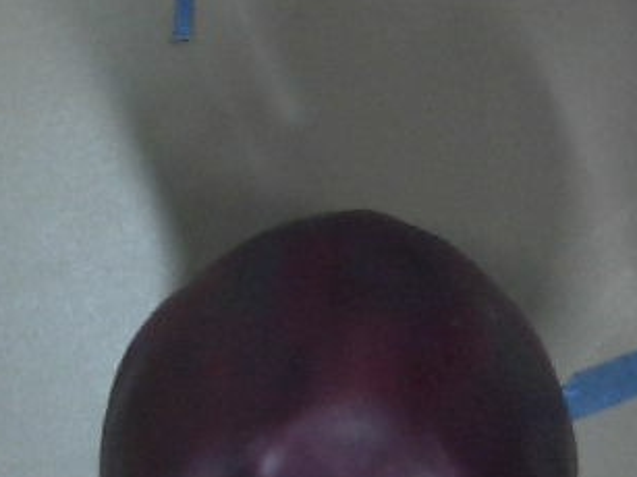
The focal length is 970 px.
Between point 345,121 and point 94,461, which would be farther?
point 94,461

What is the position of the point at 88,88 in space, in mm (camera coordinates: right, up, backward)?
(-44, 29, -181)

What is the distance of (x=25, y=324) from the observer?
198 mm

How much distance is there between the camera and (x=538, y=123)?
0.182m

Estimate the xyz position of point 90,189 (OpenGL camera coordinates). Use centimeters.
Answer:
(-4.5, 1.0, -18.8)

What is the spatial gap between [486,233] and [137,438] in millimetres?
83

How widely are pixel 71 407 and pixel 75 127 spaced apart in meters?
0.062

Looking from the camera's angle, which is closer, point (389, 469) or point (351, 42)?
point (389, 469)

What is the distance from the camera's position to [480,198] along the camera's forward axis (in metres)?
0.187

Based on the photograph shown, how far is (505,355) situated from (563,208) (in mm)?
51

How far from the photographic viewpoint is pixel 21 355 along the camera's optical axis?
0.201 metres

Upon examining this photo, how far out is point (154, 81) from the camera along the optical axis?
0.180 metres

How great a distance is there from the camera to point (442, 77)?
17.9 centimetres

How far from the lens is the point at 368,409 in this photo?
0.127 metres

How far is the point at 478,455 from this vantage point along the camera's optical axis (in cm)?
12.9

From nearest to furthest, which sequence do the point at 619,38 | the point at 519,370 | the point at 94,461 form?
the point at 519,370, the point at 619,38, the point at 94,461

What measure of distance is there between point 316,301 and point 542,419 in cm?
3.8

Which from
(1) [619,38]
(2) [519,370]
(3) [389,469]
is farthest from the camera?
(1) [619,38]

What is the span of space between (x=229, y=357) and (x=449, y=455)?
0.032 m

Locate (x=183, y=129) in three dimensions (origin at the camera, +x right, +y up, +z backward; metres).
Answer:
(-0.026, 0.021, -0.183)

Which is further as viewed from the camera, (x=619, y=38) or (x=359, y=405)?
(x=619, y=38)

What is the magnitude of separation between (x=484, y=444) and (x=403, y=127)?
0.071m

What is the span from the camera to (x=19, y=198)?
189 mm
